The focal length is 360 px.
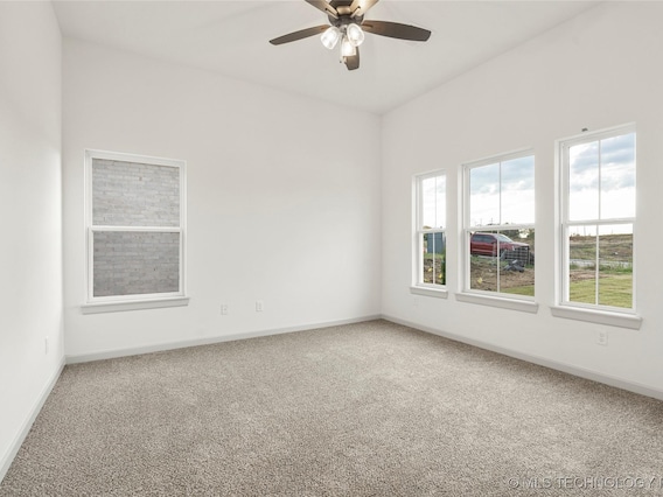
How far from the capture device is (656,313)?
2655 mm

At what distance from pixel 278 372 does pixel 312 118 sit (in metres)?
3.42

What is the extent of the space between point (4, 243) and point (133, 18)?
7.93 feet

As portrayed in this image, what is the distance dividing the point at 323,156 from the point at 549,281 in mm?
3275

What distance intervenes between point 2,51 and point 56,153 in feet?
4.85

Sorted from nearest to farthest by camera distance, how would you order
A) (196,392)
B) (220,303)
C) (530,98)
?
(196,392), (530,98), (220,303)

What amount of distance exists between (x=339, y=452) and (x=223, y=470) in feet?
2.04

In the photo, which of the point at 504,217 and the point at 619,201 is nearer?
the point at 619,201

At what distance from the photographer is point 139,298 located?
4.03 m

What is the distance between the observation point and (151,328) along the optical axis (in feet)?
13.3

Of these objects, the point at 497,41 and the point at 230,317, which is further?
the point at 230,317

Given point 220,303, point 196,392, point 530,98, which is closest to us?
point 196,392

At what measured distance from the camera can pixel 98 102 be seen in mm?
3812

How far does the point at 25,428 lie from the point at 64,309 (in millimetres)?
1595

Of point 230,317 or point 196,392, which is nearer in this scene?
point 196,392

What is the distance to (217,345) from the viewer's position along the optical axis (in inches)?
168

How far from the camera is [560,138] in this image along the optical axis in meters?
3.27

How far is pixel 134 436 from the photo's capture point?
228cm

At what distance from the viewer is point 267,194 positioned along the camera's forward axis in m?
4.77

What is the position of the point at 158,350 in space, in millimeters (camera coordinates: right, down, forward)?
(-1888, 1118, 4071)

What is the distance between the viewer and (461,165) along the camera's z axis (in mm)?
4314

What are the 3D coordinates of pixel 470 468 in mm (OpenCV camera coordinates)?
(739, 1162, 1886)

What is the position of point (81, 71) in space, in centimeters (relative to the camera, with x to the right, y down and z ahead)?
(-248, -176, 374)
